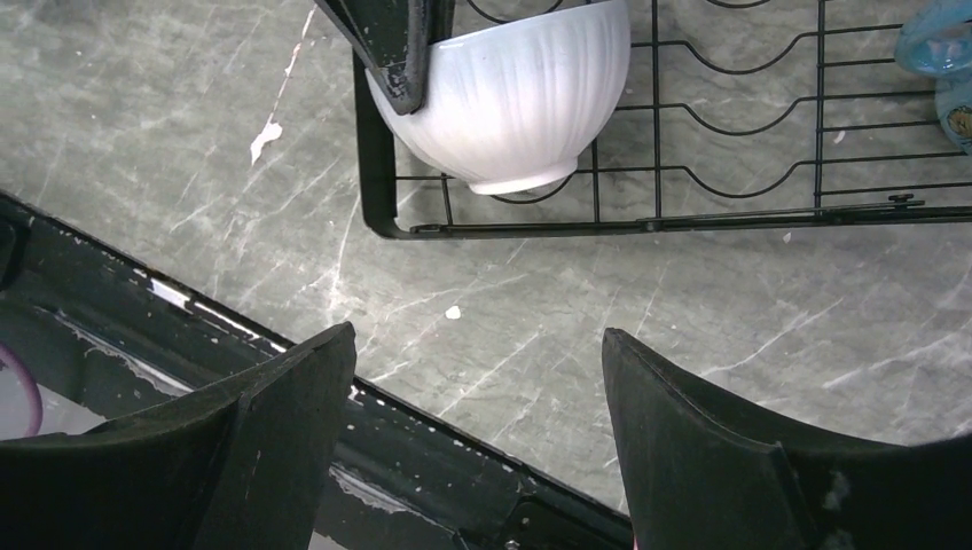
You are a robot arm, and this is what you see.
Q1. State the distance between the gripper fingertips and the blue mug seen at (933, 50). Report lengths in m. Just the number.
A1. 0.282

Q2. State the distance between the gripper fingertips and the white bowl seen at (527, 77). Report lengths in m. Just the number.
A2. 0.093

